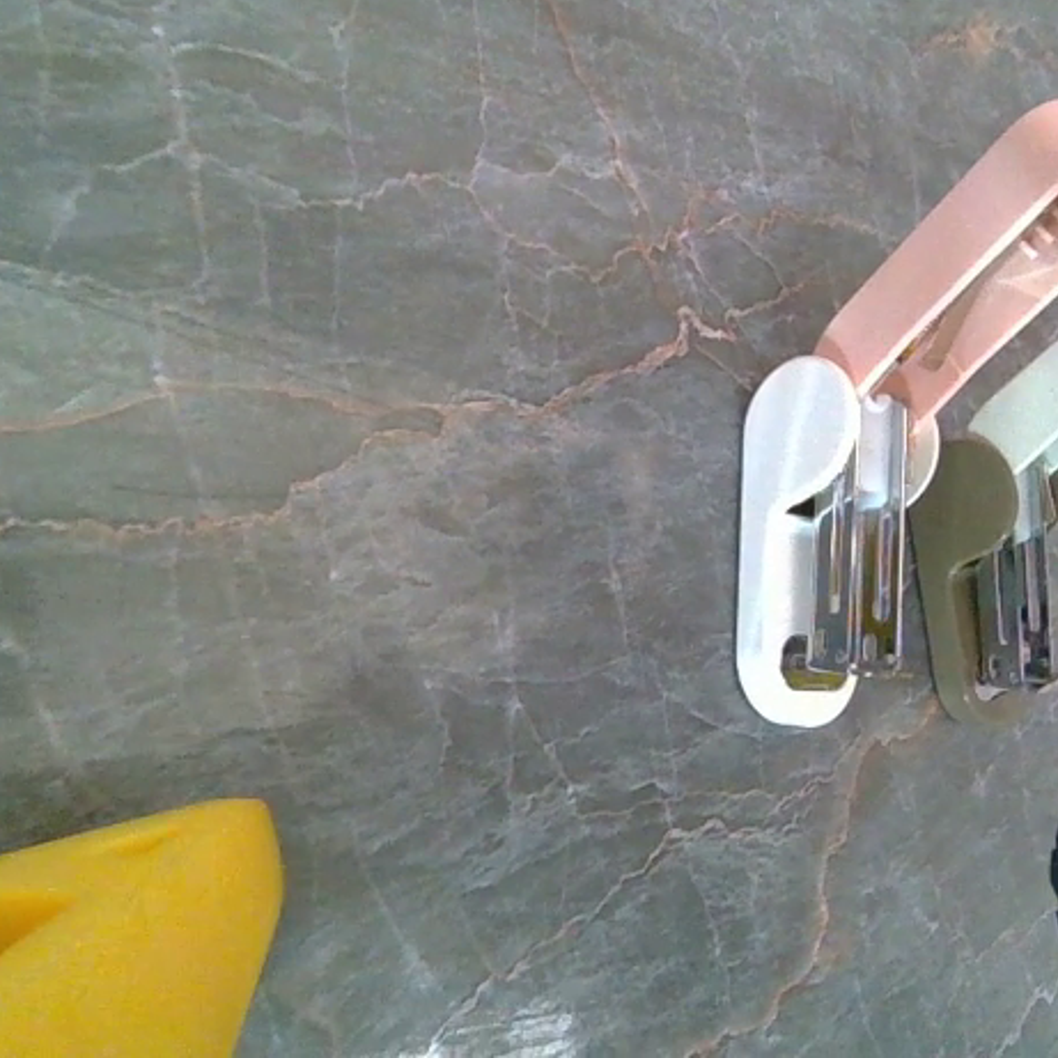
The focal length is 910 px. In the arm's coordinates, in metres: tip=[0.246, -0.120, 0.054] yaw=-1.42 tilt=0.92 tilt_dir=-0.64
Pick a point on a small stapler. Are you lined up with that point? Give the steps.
Small stapler: at (988, 512)
Where the gripper would land if it went straight down: (449, 792)
Error right in the picture ≈ 0.116 m
Error up in the picture ≈ 0.047 m
Picture right, in the arm's axes = (cos(yaw), sin(yaw)) = (cos(-1.42), sin(-1.42)) = (0.150, -0.989)
Picture up, in the arm's axes = (-sin(yaw), cos(yaw)) = (0.989, 0.150)
Move = error right × picture right + error up × picture up = 0.116 × (0.150, -0.989) + 0.047 × (0.989, 0.150) = (0.064, -0.108) m
Target = tip + move = (0.246, -0.120) + (0.064, -0.108) = (0.310, -0.228) m
Distance to move = √(0.064² + (-0.108)²) = 0.126 m
Lined up (within 0.02 m)? 0.126 ≥ 0.02, so no
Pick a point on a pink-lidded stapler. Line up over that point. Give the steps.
Pink-lidded stapler: at (838, 425)
Where the gripper would land if it went straight down: (449, 792)
Error right in the picture ≈ 0.059 m
Error up in the picture ≈ 0.057 m
Picture right, in the arm's axes = (cos(yaw), sin(yaw)) = (cos(-1.42), sin(-1.42)) = (0.150, -0.989)
Picture up, in the arm's axes = (-sin(yaw), cos(yaw)) = (0.989, 0.150)
Move = error right × picture right + error up × picture up = 0.059 × (0.150, -0.989) + 0.057 × (0.989, 0.150) = (0.065, -0.050) m
Target = tip + move = (0.246, -0.120) + (0.065, -0.050) = (0.311, -0.170) m
Distance to move = √(0.065² + (-0.050)²) = 0.082 m
Lined up already (within 0.02 m)? 0.082 ≥ 0.02, so no
